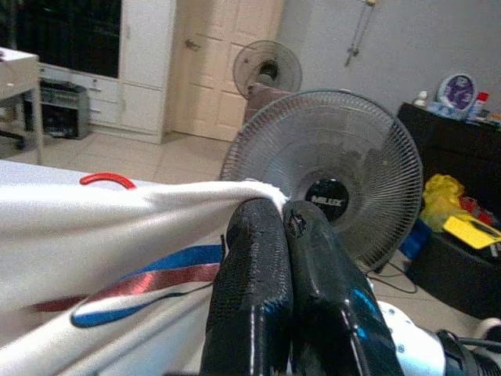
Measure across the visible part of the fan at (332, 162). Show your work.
True span ≈ 41.7 cm
Edge pixels: (256, 113), (415, 217)
Apparent span = √((415 - 256)² + (217 - 113)²) = 190 px
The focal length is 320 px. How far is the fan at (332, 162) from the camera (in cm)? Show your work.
Depth = focal length · true span / apparent span = 320 · 41.7 / 190 = 70.2 cm
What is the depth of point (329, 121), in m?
0.645
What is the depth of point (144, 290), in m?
0.107
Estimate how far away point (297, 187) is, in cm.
67.1
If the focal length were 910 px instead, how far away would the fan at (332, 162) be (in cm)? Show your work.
Depth = focal length · true span / apparent span = 910 · 41.7 / 190 = 199.7 cm
